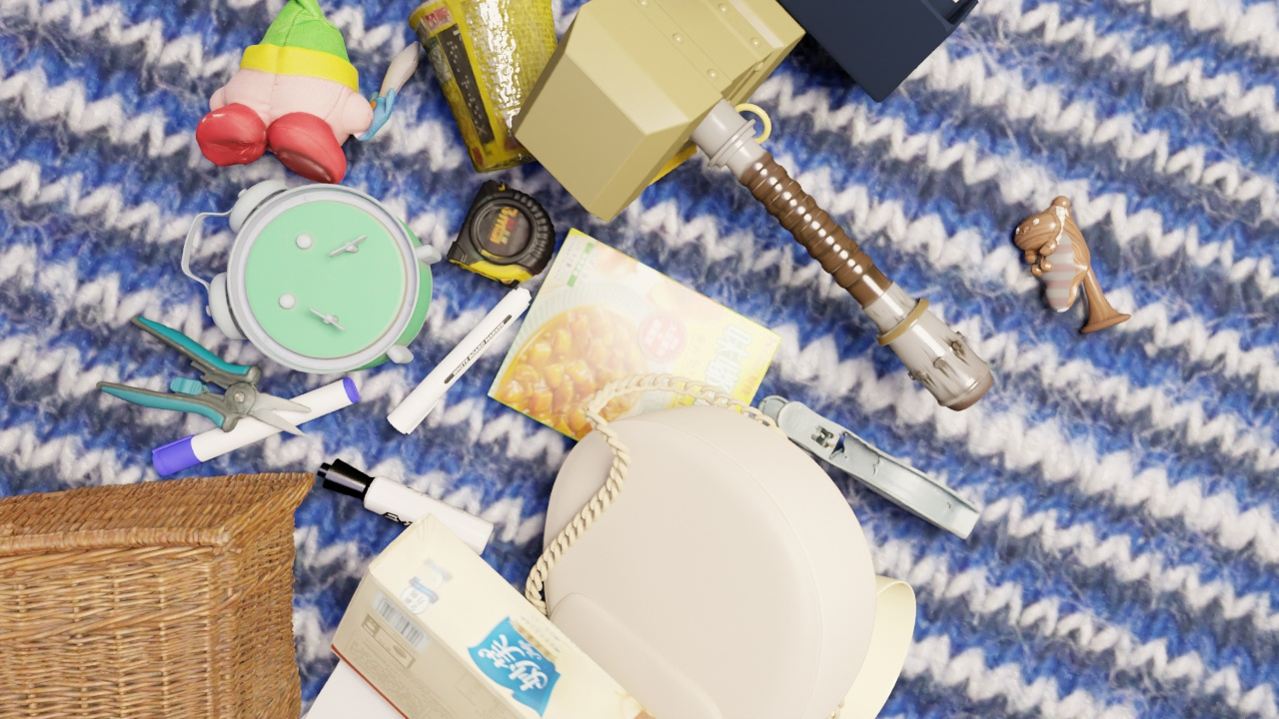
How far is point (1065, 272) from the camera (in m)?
0.64
